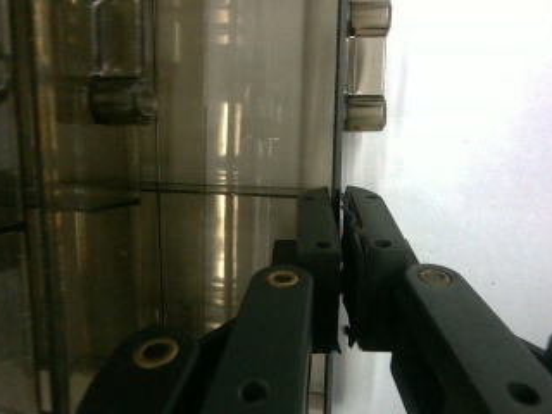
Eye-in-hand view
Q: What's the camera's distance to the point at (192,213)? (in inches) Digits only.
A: 5.0
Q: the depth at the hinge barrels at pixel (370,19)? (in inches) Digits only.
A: 3.6
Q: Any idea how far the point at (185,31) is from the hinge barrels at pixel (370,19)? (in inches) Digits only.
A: 2.6
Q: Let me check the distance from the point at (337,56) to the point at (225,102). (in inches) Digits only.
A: 1.6
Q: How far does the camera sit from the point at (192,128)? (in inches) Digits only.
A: 4.8
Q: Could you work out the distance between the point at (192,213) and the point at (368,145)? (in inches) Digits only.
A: 2.4
